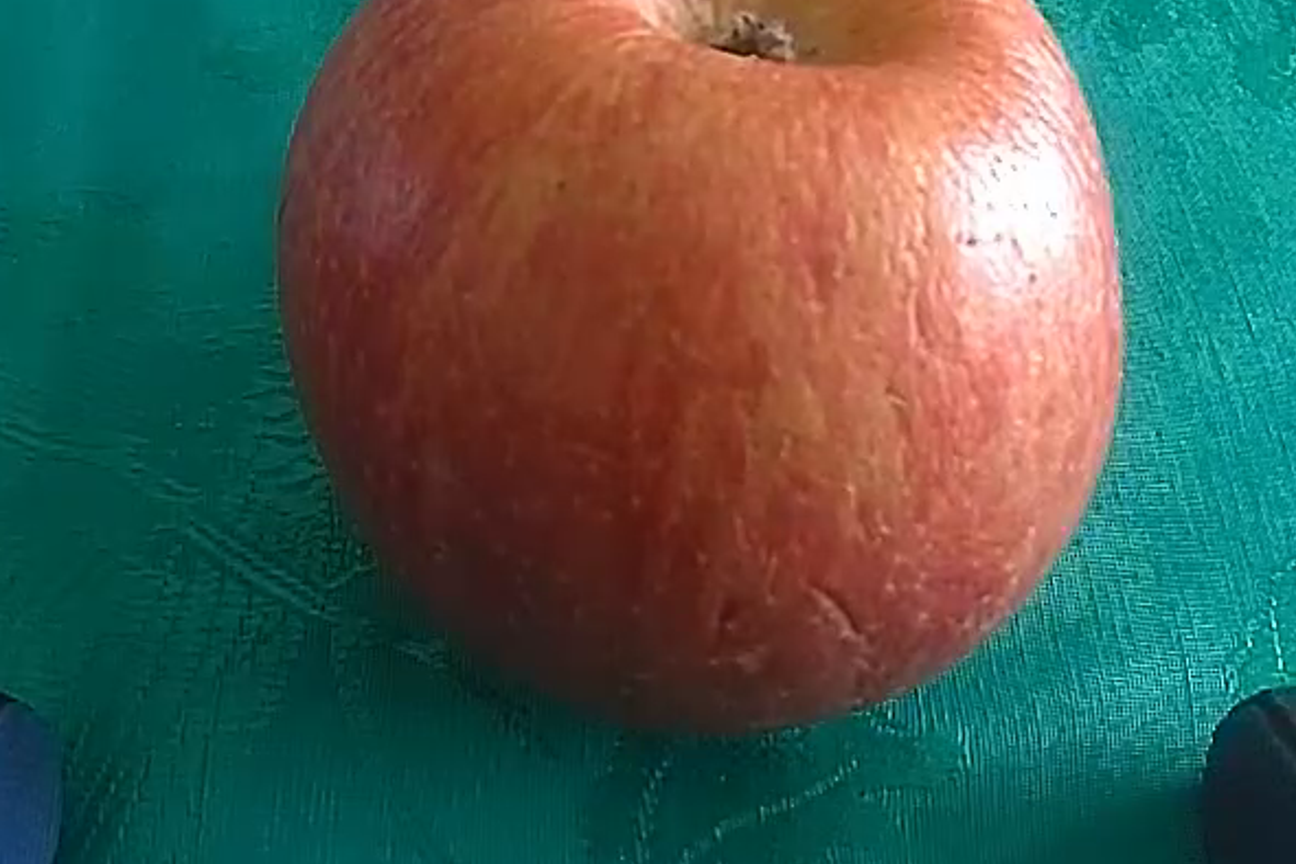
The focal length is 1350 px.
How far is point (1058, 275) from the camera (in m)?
0.08
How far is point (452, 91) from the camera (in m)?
0.08
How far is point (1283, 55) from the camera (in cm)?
16.1
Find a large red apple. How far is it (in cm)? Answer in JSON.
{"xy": [696, 237], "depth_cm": 7.6}
